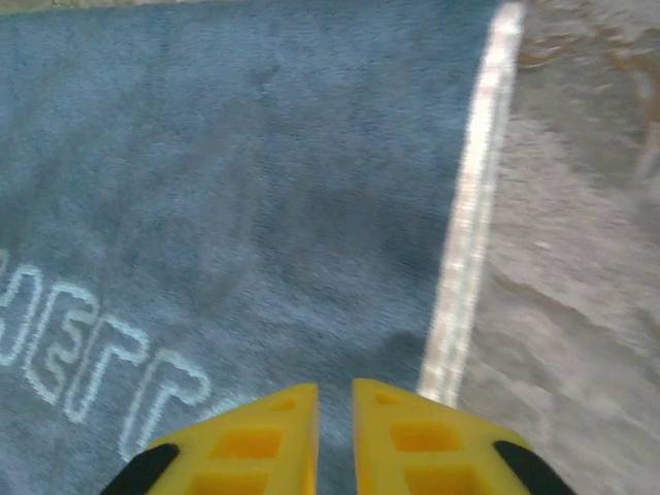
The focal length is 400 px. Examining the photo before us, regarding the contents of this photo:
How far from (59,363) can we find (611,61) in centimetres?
24.3

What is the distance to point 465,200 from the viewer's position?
0.134m

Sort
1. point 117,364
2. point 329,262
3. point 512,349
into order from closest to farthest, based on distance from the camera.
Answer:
point 512,349, point 329,262, point 117,364

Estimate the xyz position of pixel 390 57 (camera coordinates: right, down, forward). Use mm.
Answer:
(22, -70, 147)

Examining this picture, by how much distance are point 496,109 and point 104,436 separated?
0.195m

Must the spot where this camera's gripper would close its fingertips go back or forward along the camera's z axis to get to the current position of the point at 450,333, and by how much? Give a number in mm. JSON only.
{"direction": "forward", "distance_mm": 39}

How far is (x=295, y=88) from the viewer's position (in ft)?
0.518

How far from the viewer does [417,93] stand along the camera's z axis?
0.143 metres

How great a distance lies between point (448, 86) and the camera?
0.140m

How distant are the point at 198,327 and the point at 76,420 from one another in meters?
0.069

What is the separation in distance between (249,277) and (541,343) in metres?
0.104

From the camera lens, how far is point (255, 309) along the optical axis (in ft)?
0.506

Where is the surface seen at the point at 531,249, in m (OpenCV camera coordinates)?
(0.063, 0.000, 0.127)

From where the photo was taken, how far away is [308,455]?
7.2 centimetres

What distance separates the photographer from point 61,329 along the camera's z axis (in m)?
0.181

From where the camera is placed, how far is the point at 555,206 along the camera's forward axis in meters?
0.126

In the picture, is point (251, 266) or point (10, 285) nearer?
point (251, 266)

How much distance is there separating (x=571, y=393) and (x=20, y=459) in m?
0.221

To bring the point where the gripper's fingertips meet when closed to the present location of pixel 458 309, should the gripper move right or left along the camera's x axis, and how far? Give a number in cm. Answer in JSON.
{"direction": "right", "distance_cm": 4.1}

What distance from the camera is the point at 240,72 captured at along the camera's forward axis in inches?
6.55

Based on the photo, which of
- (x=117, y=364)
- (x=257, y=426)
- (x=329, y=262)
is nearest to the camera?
(x=257, y=426)

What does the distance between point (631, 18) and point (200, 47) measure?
6.26 inches

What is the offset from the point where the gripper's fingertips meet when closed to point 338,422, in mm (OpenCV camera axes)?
(2, 25, 46)

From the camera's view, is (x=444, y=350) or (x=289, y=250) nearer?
(x=444, y=350)

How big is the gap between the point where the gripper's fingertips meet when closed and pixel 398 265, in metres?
0.059

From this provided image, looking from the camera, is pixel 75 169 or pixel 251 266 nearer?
pixel 251 266

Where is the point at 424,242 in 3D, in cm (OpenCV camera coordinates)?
(3.2, -0.2, 13.7)
